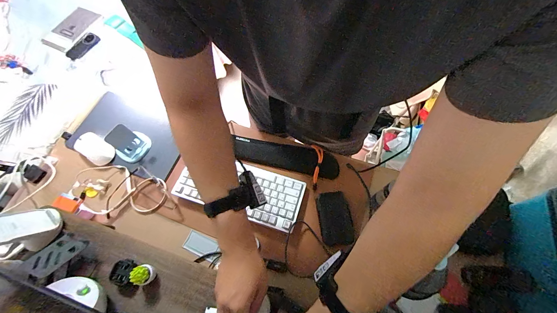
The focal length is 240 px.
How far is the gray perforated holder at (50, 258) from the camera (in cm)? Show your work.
Edges: (28, 274), (78, 238)
True size ≈ 11.5 cm
Size in the image = sqrt((78 - 28)^2 + (274 - 238)^2) = 62 px
Distance from the camera = focal length * true size / size in the image = 240 * 11.5 / 62 = 44.5 cm
